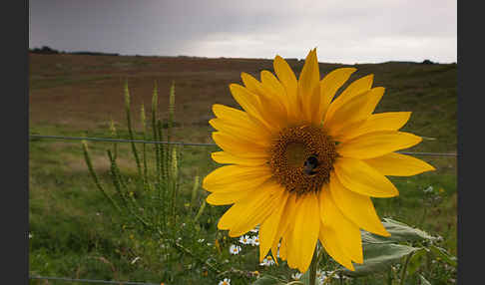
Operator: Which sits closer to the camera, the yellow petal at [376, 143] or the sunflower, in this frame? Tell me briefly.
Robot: Closer: the yellow petal
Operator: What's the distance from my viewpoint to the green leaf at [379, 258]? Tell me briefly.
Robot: Around 18.8 inches.
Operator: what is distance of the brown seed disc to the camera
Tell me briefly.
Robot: It's 19.6 inches away.
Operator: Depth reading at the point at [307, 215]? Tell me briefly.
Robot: 17.8 inches, roughly.
